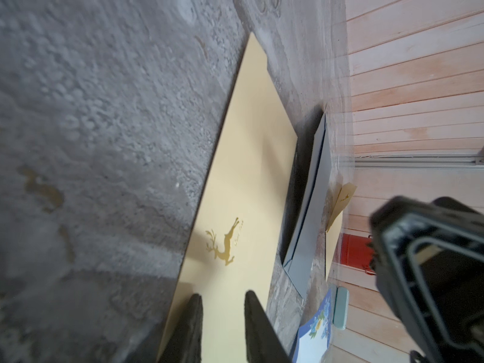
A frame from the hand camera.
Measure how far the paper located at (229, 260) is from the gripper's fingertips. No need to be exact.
2 cm
